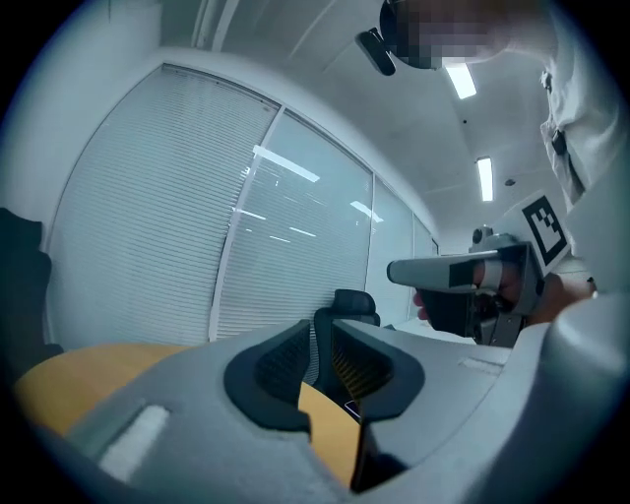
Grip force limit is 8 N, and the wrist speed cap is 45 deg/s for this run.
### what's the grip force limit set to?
The grip force limit is 8 N.

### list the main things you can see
gripper jaws, handheld device with marker, chair, table, glass partition, ceiling lights, person

### is the camera less than 75 cm away from the office chair at (353, 305)
(yes/no)
no

### So how far away from us is the surface at (301, 184) in this picture? Answer in a sentence.
The depth is 98 cm.

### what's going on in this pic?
A fisheye view past dark gripper jaws shows an office with a glass partition with blinds, a chair, and a person holding a device with a square black-and-white marker.

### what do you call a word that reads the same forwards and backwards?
It's called a palindrome.

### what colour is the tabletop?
yellowish-orange wood tone

